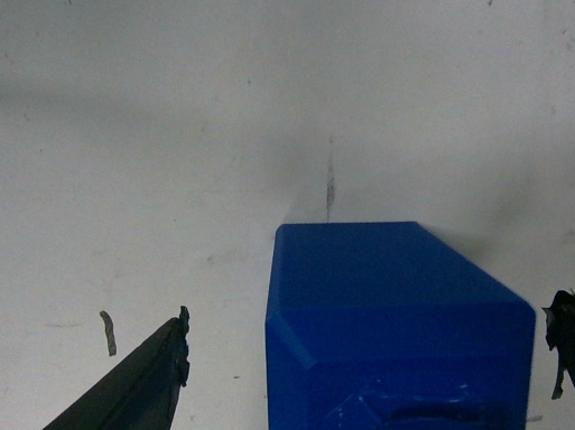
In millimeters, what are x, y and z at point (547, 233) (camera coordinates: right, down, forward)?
(87, 6, 144)

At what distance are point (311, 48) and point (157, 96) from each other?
1.88 inches

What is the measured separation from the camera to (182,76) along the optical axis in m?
0.134

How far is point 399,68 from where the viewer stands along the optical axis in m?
0.134

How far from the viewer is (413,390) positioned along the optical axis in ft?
0.232

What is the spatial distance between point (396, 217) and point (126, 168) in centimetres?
8.5

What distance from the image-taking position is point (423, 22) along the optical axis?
13.2 centimetres

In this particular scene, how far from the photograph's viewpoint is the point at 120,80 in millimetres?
134

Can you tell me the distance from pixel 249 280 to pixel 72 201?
5.9 centimetres

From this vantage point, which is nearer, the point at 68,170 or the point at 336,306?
the point at 336,306

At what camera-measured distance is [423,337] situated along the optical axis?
0.074 m

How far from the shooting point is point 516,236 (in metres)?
0.143

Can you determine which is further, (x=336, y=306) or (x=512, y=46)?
(x=512, y=46)

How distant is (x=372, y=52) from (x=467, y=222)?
0.062m

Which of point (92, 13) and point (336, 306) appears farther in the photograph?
point (92, 13)

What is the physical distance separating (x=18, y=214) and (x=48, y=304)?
30 millimetres

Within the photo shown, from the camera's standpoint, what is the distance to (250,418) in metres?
0.153

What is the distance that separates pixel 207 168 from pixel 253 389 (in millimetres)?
75

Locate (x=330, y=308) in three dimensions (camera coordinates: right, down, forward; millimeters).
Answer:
(8, 16, 78)

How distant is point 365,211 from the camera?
141 mm

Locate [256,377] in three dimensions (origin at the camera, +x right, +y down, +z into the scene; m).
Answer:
(-0.010, 0.055, 0.150)
